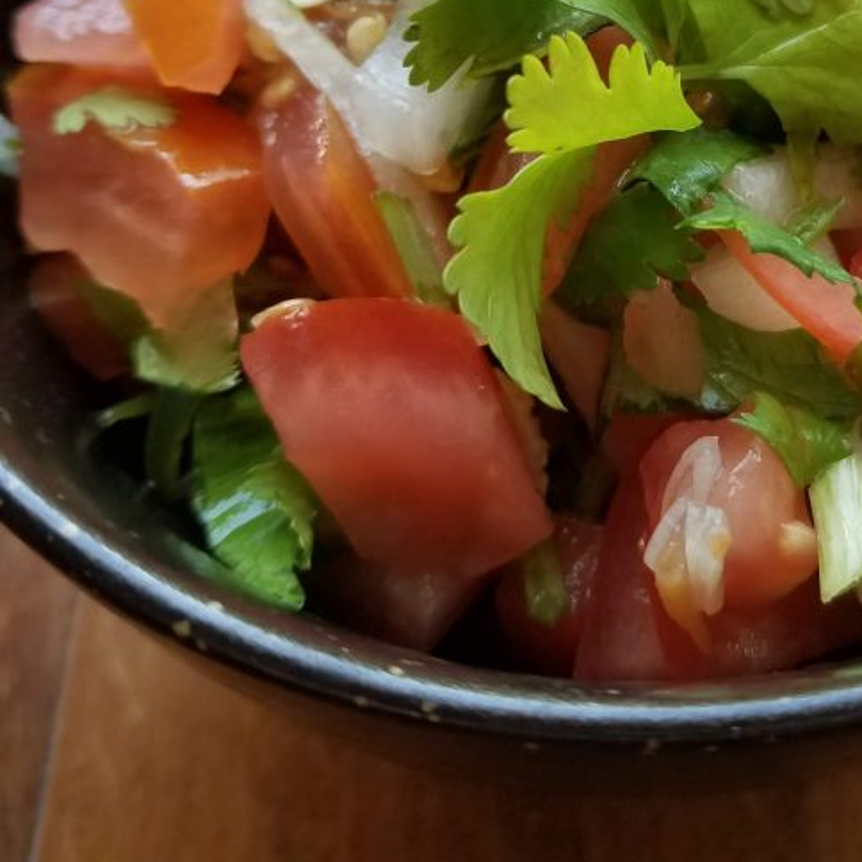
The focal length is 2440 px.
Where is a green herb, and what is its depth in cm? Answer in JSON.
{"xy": [515, 260], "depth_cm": 17.4}
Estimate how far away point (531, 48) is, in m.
0.182
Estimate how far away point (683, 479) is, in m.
0.175
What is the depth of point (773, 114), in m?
0.187
